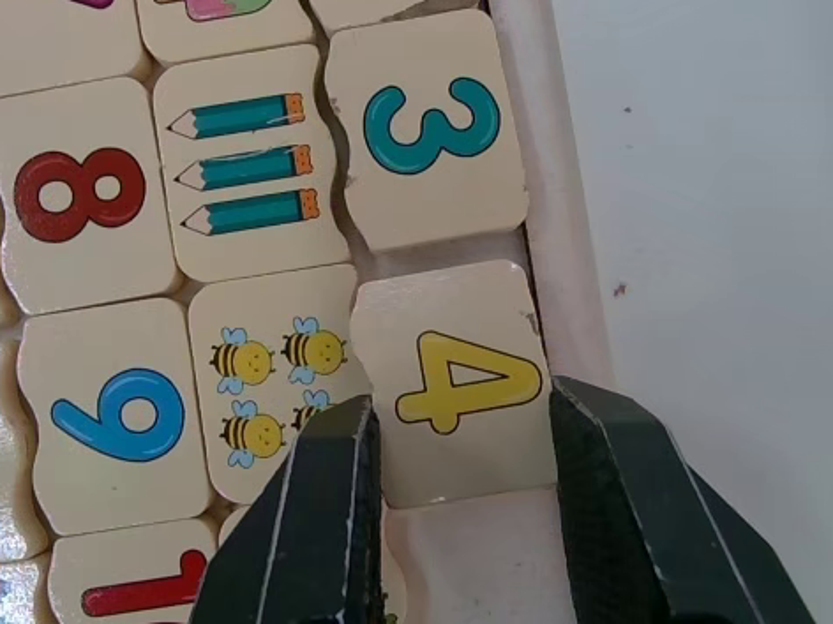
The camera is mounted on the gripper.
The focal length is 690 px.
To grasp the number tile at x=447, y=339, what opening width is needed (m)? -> 0.025 metres
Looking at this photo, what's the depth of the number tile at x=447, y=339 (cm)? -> 10.0 centimetres
